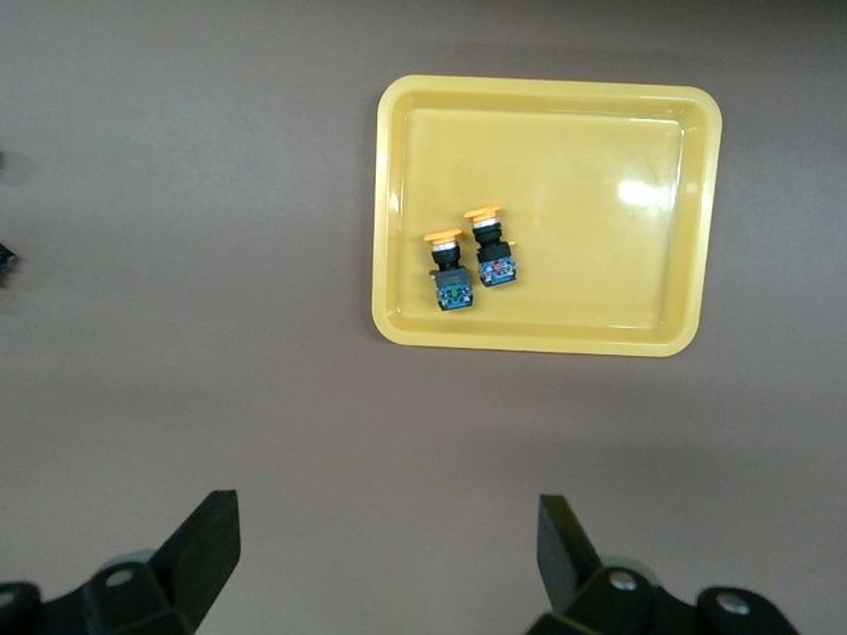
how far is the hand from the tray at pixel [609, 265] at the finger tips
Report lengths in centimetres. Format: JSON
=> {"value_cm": 44.2}
